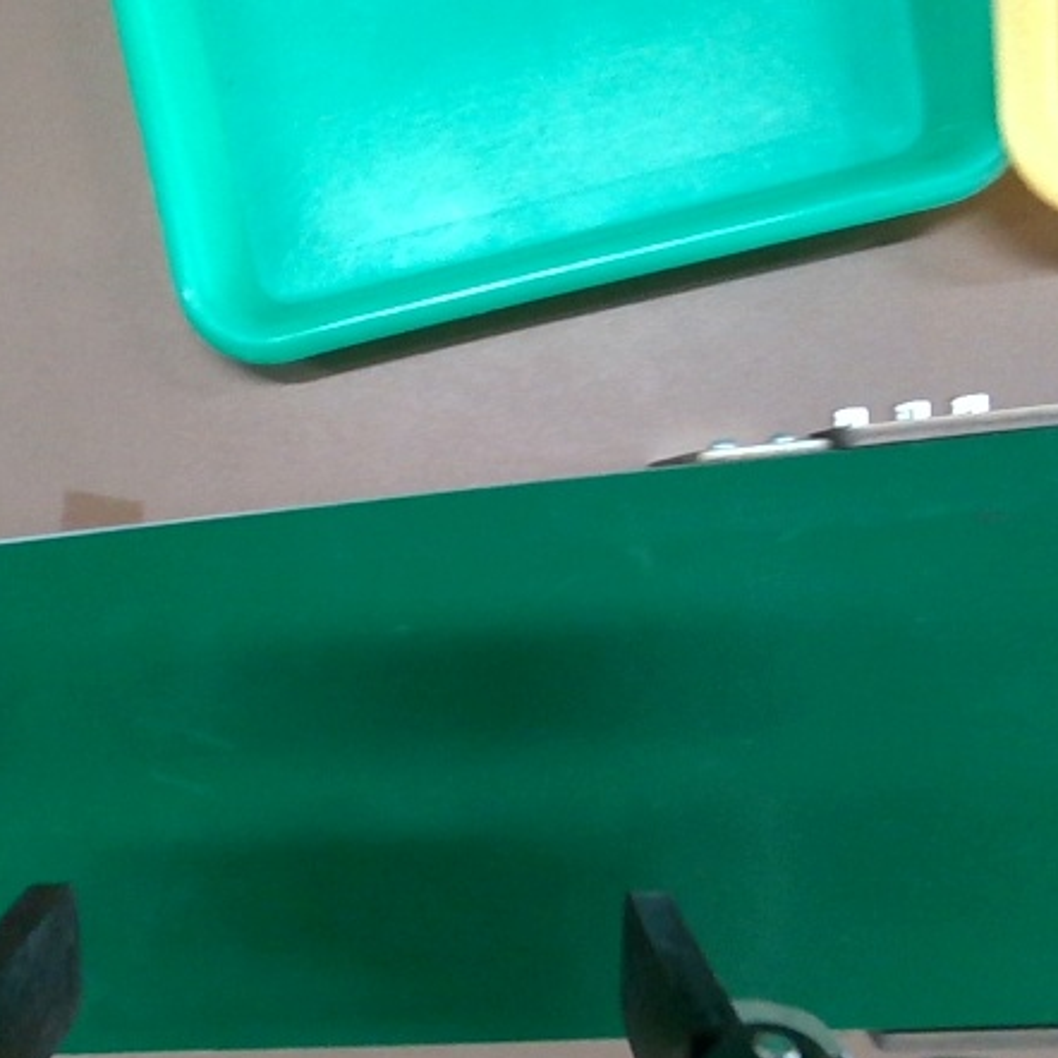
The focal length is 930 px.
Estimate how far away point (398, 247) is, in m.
0.300
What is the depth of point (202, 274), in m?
0.287
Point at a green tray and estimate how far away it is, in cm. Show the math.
Position in the image: (379, 168)
Edge pixels: (154, 180), (989, 180)
Size in pixels = 989 - 154 = 835 px
Physical size: about 24.3 cm
Distance = focal length * physical size / size in pixels = 930 * 24.3 / 835 = 27.1 cm
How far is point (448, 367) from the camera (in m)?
0.303
